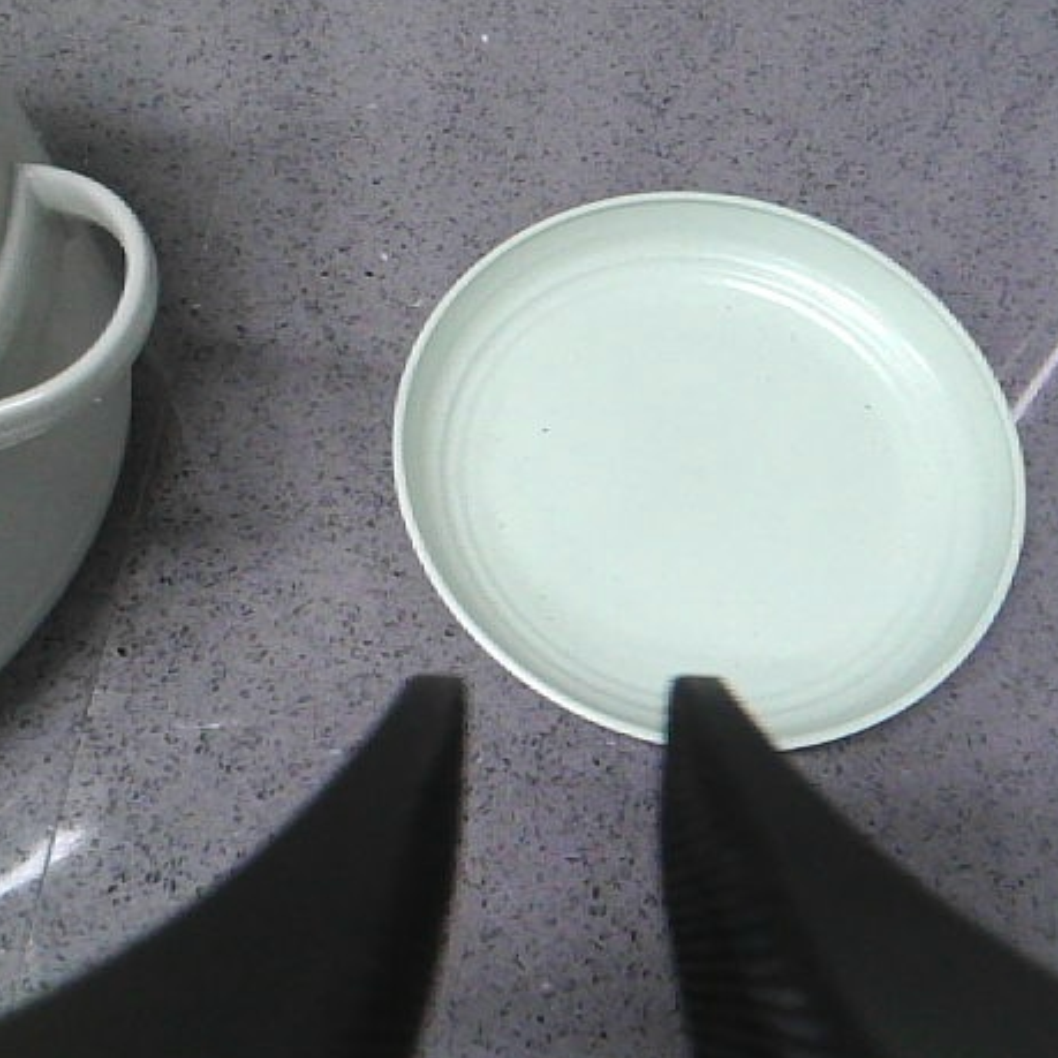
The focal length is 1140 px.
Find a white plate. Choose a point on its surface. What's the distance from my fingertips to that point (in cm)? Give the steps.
Where the fingertips would meet: pixel (571, 762), depth ≈ 12.0 cm
White plate: pixel (704, 443), depth ≈ 38.9 cm
Ahead = object depth - fingertip depth = 38.9 - 12.0 = 26.9 cm
Right of the fingertips ≈ 4.5 cm
Down from the fingertips ≈ -4.1 cm
Total distance = √(ahead² + right² + down²) = √(26.9² + 4.5² + (-4.1)²) = 27.6 cm
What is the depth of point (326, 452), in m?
0.386
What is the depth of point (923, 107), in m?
0.481
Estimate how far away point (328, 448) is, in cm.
38.7
